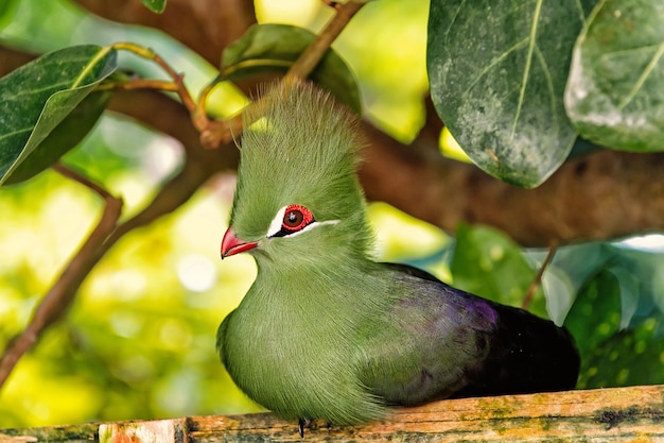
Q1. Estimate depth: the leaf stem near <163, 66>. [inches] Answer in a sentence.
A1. The depth of the leaf stem near <163, 66> is 27.5 in.

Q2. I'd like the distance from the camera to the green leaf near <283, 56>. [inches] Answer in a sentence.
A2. The camera is separated from the green leaf near <283, 56> by 29.1 in.

